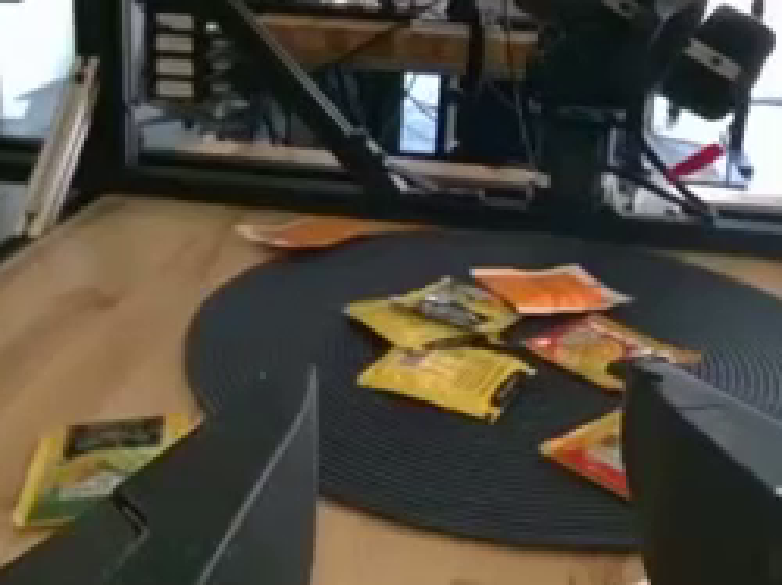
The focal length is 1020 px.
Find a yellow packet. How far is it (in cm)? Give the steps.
Position in the image: (451, 376)
Opposite edges: (384, 356), (510, 391)
Size in pixels = sqrt((510 - 384)^2 + (391 - 356)^2) = 131 px
Actual size ≈ 7.0 cm
Depth = focal length * actual size / size in pixels = 1020 * 7.0 / 131 = 54.5 cm
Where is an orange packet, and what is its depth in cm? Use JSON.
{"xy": [542, 292], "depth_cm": 63.4}
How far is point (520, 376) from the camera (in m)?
0.532
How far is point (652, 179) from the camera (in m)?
0.776
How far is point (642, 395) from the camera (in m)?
0.102
